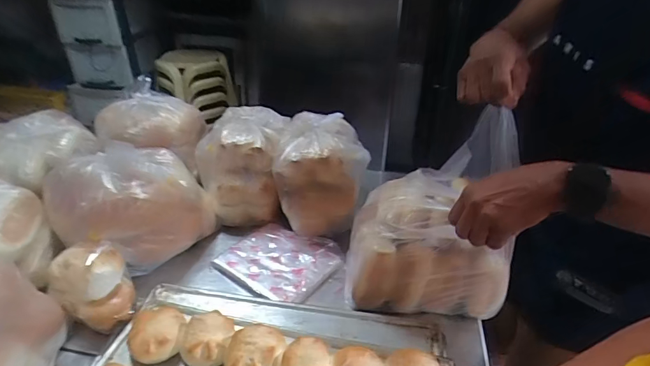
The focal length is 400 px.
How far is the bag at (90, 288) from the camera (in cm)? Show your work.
Edge pixels: (100, 242), (100, 332)
Actual size: about 13.4 cm
Size in pixels = 332 - 242 = 90 px
Distance from the camera = focal length * actual size / size in pixels = 400 * 13.4 / 90 = 59.6 cm
